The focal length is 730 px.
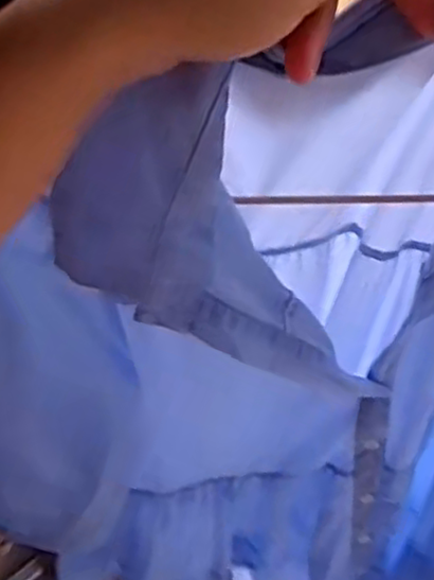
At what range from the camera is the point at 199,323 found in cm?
35.0

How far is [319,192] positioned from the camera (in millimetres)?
362

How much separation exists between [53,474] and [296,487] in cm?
22.1

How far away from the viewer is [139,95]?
0.279 meters

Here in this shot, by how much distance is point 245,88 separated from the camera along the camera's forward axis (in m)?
0.286

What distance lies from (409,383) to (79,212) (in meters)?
0.250

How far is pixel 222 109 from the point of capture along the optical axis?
288 millimetres

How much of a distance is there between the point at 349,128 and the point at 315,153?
20mm

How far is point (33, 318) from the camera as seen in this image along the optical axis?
370 mm

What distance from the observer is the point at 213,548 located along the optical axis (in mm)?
693

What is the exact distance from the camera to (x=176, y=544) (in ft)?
2.157

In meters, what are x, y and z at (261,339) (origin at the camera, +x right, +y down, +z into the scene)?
(0.023, 0.025, 0.364)

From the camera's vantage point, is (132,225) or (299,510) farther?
(299,510)

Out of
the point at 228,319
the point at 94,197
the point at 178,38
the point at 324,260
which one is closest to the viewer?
the point at 178,38

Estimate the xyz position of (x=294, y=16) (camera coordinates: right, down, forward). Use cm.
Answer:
(2.5, -8.6, 23.5)

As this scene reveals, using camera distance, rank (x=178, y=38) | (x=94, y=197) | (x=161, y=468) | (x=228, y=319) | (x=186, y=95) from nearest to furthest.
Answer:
(x=178, y=38) < (x=186, y=95) < (x=94, y=197) < (x=228, y=319) < (x=161, y=468)

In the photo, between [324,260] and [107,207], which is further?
[324,260]

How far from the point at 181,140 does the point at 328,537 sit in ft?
1.425

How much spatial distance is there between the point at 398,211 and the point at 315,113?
0.276 ft

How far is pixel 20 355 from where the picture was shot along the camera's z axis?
1.241ft

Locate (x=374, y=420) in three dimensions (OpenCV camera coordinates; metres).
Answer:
(0.103, 0.085, 0.469)

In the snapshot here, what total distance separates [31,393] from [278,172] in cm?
17.1
